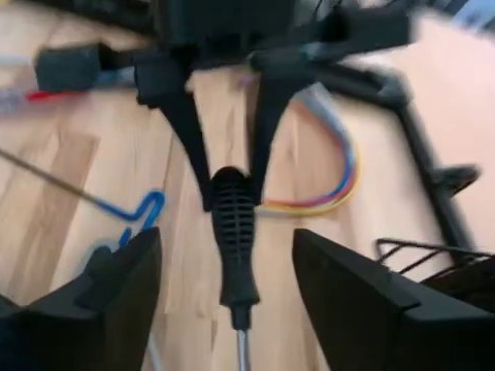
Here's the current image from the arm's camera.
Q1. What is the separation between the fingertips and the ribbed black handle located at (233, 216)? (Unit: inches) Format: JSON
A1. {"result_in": 3}

